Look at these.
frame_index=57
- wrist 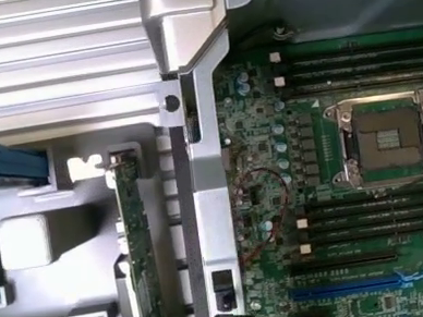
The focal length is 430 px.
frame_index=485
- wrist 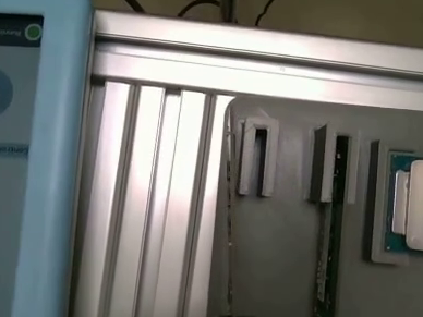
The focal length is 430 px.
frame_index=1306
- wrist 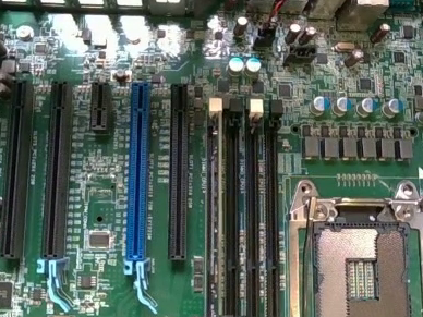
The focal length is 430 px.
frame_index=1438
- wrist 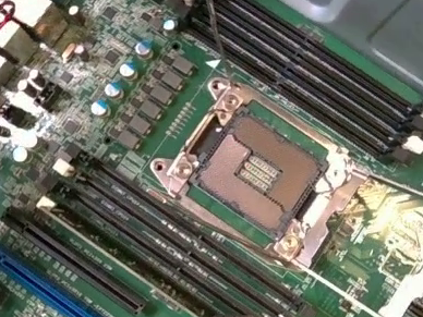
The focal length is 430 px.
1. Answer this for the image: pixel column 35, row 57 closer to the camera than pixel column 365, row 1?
nope
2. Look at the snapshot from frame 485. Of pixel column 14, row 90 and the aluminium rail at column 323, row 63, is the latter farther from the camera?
yep
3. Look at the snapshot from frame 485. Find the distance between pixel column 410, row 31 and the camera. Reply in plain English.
The distance between the lens and pixel column 410, row 31 is 108.1 cm.
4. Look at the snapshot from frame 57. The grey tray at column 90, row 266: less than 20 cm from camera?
nope
